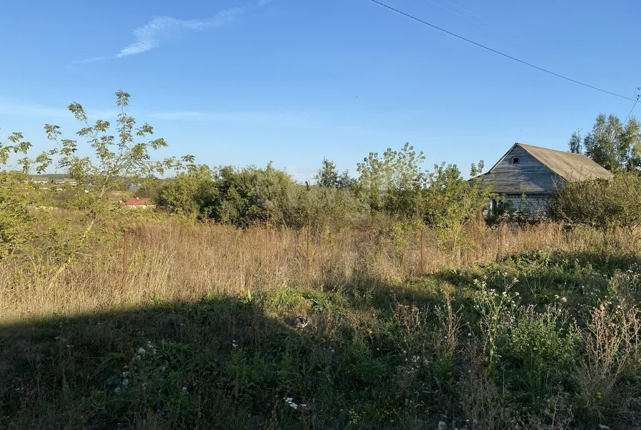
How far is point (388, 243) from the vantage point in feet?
32.3

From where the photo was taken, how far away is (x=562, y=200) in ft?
50.0

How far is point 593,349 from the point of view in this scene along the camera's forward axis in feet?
13.6

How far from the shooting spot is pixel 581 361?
3.81m

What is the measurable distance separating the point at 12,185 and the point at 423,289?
6.89 metres

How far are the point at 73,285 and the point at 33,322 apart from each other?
0.90 m

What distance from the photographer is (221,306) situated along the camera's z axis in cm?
563

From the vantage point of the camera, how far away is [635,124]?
3800 centimetres

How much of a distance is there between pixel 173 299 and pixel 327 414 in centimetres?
336

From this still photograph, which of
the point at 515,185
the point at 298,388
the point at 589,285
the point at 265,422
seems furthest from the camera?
the point at 515,185

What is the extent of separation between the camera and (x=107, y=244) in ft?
21.7

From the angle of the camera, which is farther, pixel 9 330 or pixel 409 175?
pixel 409 175

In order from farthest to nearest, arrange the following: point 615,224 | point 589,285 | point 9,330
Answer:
1. point 615,224
2. point 589,285
3. point 9,330

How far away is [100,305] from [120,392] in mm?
2136

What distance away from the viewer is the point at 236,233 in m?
11.4

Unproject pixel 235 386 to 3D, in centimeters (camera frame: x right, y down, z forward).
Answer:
(-82, 165, 377)

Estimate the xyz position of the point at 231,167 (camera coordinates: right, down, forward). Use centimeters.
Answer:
(-385, -204, 1692)

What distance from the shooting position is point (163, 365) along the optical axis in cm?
409

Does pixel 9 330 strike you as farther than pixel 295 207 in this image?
No

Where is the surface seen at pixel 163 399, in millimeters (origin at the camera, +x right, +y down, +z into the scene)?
(-1383, 1632, 3455)

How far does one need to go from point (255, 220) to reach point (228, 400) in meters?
11.2

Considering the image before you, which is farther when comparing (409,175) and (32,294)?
(409,175)

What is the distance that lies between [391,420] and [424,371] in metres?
0.91
